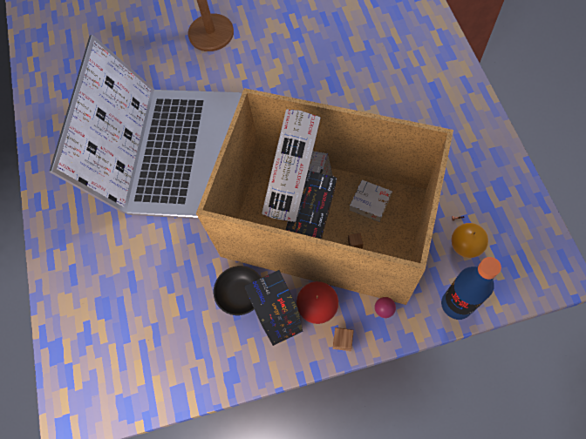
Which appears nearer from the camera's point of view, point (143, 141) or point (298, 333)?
point (298, 333)

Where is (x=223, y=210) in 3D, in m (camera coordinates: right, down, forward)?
(-0.130, -0.017, 1.008)

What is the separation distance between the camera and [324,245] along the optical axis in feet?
2.801

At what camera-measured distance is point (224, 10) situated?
53.20 inches

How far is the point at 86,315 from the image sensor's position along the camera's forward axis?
1.060 m

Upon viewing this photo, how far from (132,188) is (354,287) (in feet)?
1.701

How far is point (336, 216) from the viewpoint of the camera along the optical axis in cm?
110.8

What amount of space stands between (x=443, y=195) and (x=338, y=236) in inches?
9.27

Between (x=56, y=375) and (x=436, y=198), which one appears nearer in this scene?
(x=436, y=198)

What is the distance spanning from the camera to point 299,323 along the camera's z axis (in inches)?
37.40

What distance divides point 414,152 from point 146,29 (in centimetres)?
76.9

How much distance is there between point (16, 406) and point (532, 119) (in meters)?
2.212

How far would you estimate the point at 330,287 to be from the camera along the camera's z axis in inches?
39.07

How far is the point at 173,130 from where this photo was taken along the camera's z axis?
1.204 meters

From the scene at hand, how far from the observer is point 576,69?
2.248 m

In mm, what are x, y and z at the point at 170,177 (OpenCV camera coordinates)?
(-265, -91, 1157)

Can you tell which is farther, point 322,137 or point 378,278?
point 322,137
